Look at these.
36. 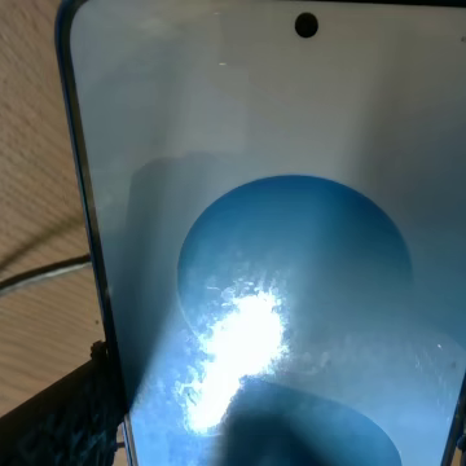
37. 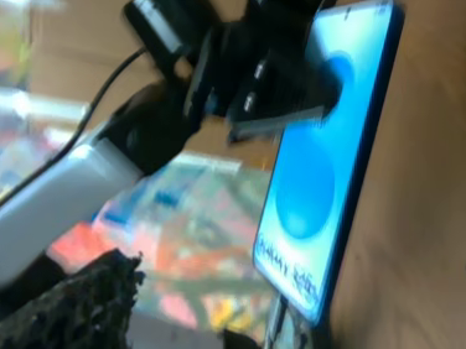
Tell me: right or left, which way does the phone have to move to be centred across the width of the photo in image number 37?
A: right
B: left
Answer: B
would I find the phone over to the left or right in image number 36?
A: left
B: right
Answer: B
